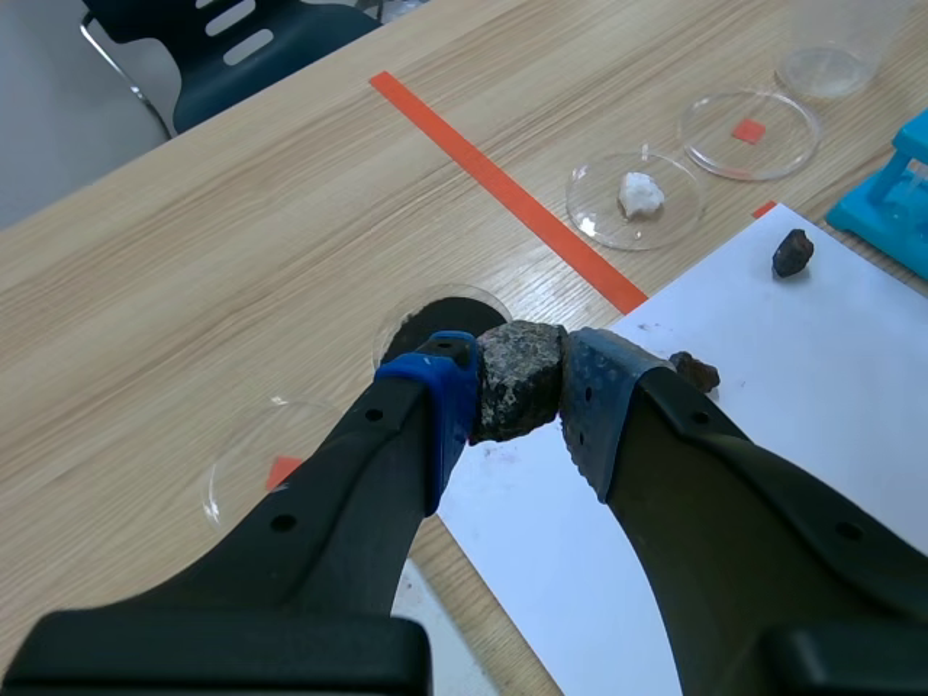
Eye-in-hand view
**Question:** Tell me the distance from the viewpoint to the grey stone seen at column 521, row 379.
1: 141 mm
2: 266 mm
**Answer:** 1

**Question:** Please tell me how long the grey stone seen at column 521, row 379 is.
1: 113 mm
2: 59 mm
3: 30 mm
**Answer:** 3

